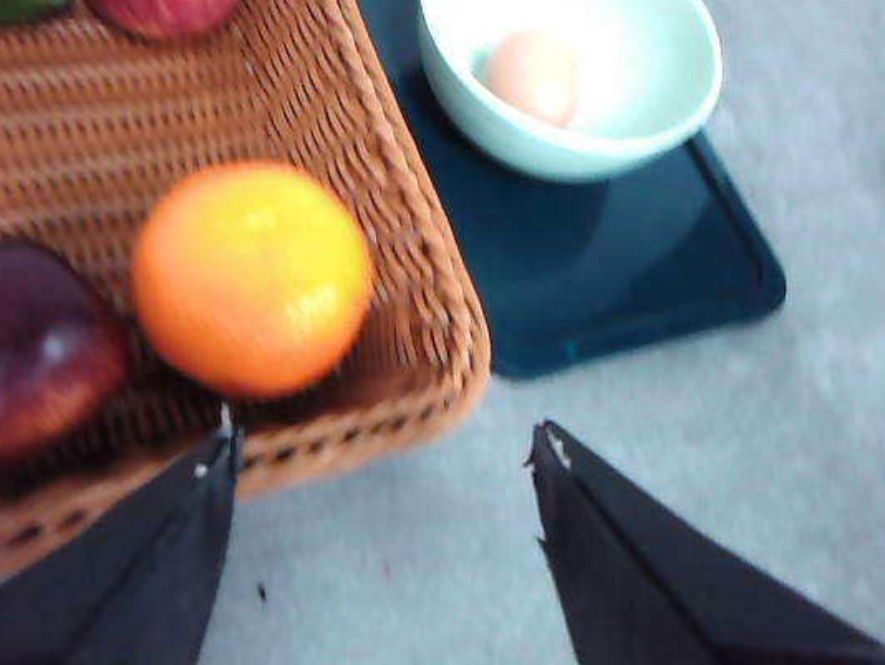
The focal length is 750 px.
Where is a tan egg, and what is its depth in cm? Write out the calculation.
Position in the image: (532, 75)
Edge pixels: (494, 51), (577, 92)
Size in the image = √((577 − 494)² + (92 − 51)²) = 93 px
Real size ≈ 4.6 cm
Distance from the camera = focal length × real size / size in the image = 750 × 4.6 / 93 = 37.1 cm
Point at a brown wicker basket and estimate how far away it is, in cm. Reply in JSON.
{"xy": [47, 130], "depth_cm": 29.5}
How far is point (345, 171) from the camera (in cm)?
28.2
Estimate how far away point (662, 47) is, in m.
0.37
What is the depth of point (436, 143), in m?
0.35
